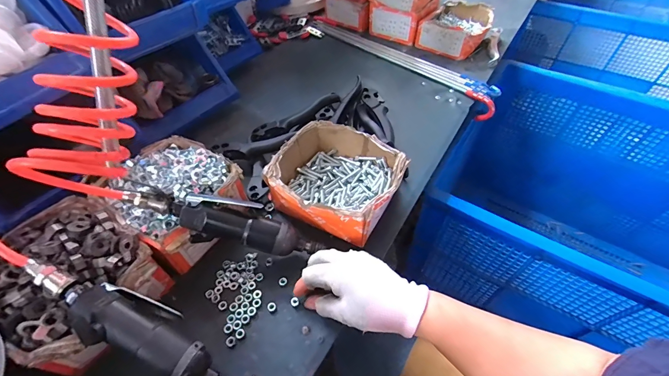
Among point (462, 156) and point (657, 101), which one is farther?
point (462, 156)

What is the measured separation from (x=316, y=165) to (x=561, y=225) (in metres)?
1.057

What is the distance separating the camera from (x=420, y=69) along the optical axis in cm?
72.5

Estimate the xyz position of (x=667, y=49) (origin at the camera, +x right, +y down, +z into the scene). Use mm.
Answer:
(1208, -504, 1132)

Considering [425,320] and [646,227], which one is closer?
[425,320]

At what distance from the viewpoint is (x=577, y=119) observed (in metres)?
0.892

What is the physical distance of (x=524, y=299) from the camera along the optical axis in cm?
69.1

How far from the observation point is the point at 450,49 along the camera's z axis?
0.743 m

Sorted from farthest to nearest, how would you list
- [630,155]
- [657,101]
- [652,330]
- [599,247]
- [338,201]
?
[599,247], [630,155], [657,101], [652,330], [338,201]

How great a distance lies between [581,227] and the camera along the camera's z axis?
3.628ft

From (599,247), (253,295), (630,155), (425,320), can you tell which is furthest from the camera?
(599,247)

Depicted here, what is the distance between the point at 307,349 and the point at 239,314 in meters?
0.091

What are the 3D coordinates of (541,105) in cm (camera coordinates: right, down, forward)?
(60.2, -24.2, 91.5)

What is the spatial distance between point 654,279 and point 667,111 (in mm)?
600

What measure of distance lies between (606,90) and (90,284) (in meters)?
1.116

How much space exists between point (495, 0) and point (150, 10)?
1.009 meters

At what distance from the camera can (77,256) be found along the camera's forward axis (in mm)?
350

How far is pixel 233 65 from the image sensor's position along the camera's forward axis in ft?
2.277

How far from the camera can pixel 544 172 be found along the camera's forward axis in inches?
41.96

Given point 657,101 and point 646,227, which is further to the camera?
point 646,227

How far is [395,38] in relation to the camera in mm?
809

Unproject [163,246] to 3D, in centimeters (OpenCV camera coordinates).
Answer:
(-19.6, 6.6, 36.9)

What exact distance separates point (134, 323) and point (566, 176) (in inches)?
47.40
